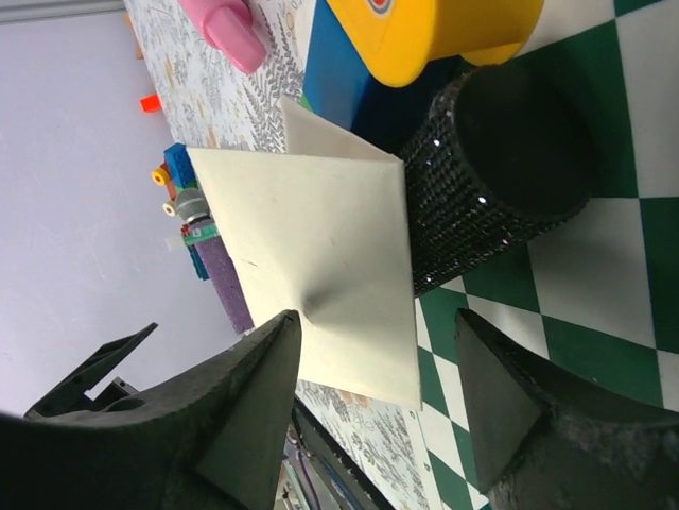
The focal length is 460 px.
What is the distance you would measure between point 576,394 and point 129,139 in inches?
40.54

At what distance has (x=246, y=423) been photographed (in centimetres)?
9.4

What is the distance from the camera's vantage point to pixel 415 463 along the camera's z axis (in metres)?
0.29

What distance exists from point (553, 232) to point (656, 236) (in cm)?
2.9

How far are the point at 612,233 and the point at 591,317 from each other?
0.03m

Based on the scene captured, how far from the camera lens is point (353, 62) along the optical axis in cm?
12.4

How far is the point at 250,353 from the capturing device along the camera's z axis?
0.10m

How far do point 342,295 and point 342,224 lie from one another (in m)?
0.03

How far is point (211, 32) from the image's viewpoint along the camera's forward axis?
269 millimetres

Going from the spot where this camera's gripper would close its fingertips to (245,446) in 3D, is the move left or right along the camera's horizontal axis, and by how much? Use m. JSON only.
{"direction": "left", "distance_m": 0.031}

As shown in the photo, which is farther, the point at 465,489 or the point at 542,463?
the point at 465,489

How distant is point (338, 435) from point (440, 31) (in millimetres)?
450

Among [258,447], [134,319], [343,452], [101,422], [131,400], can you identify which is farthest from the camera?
[134,319]

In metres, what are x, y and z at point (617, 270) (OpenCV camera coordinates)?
(0.067, 0.004, 0.105)

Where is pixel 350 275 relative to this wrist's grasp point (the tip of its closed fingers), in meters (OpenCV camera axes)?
(-0.009, -0.014, -0.018)

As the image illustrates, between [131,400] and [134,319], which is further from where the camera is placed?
[134,319]

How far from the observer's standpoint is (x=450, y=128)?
90 mm

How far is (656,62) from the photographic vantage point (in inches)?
3.24

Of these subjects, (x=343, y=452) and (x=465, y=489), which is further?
(x=343, y=452)

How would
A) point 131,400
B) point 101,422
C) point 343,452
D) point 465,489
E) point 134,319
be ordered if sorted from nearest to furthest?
point 101,422 < point 131,400 < point 465,489 < point 343,452 < point 134,319

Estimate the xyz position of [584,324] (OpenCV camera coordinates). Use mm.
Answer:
(68, 19, 121)

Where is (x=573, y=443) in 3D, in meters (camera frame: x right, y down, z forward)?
(0.031, 0.025, 0.057)

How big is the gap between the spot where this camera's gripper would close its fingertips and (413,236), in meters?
0.04

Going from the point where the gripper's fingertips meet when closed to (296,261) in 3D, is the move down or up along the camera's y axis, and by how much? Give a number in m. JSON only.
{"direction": "up", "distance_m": 0.018}

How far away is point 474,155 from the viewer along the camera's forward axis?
0.09 meters

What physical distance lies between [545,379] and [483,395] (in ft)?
0.10

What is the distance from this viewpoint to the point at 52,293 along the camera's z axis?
3.045ft
